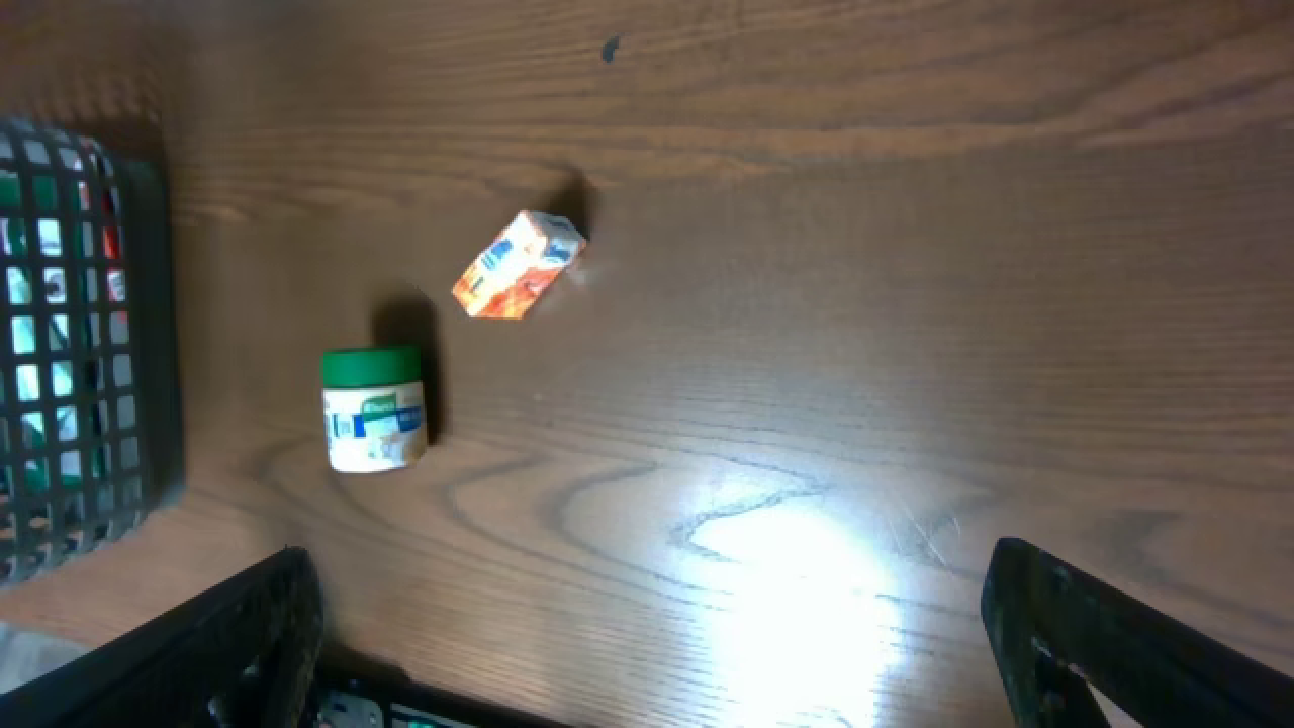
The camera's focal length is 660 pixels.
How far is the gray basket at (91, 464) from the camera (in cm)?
55.5
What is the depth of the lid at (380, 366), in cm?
43.3
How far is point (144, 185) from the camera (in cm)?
56.5
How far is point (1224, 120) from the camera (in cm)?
29.7
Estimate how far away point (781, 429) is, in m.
0.39
